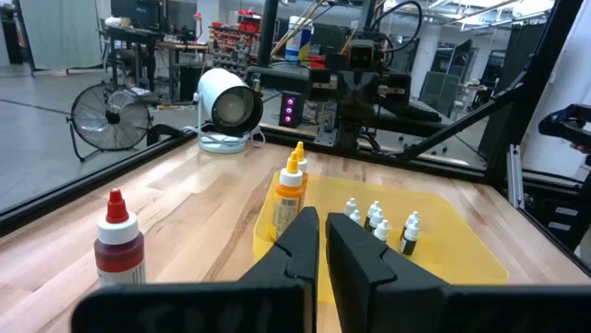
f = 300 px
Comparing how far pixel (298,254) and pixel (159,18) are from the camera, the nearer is pixel (298,254).
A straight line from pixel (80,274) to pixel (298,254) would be 0.36 m long.
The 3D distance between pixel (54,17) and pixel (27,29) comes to 0.33 m.
